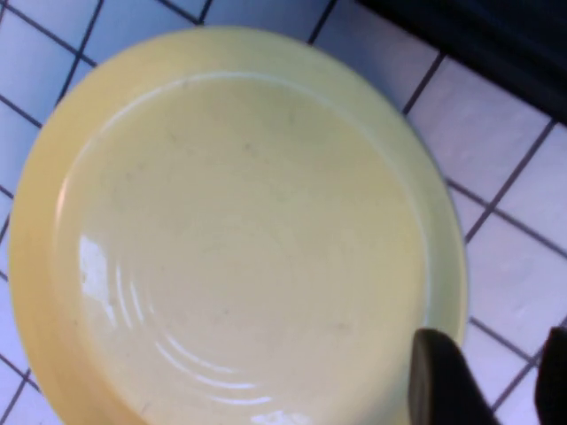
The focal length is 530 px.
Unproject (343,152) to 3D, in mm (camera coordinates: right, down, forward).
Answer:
(29, -29, 236)

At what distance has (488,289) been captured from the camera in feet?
0.769

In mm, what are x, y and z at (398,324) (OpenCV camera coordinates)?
(55, 48, 241)

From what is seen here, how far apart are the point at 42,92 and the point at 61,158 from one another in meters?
0.046

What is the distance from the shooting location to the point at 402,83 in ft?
0.758

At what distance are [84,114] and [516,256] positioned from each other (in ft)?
0.675

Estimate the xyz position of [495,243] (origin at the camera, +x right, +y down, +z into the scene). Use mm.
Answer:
(94, 10, 231)

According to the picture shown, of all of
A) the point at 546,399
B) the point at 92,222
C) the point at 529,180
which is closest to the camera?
the point at 546,399

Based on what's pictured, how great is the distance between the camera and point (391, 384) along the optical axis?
0.239 meters

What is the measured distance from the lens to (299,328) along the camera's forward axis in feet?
0.828

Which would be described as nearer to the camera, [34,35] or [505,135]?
[505,135]

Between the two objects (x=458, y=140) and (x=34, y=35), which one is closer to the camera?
(x=458, y=140)

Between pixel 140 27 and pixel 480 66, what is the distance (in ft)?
0.521

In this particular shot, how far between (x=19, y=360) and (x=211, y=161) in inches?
6.93

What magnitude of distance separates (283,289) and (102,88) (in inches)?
4.93

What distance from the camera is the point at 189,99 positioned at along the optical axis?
0.809 feet

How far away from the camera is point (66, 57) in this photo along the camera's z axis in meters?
0.279

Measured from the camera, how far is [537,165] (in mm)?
222

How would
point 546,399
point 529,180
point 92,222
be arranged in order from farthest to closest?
point 92,222 → point 529,180 → point 546,399

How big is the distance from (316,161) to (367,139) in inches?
0.95

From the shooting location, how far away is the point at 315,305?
0.823 ft

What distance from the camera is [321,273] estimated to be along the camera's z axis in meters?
0.249
